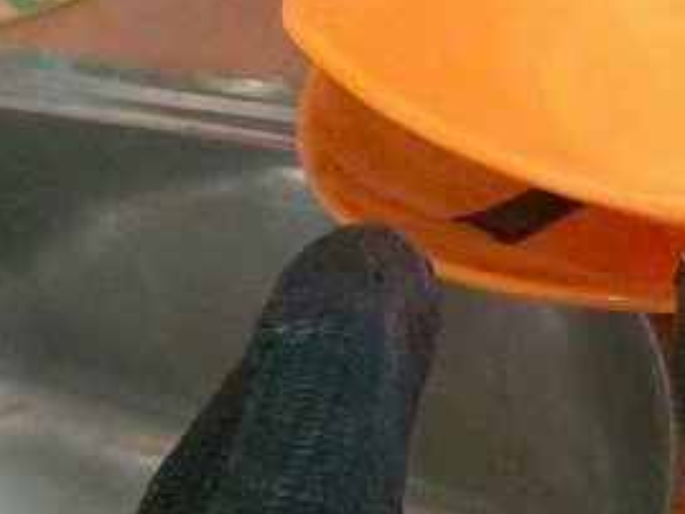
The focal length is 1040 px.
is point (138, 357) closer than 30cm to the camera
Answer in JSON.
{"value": false}
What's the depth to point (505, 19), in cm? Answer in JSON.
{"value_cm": 26.4}
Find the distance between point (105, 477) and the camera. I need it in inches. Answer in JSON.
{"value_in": 16.9}
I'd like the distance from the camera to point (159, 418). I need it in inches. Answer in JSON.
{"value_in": 16.8}
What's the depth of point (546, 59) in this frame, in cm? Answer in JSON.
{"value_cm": 26.5}
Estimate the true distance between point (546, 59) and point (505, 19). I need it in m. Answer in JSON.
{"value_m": 0.015}
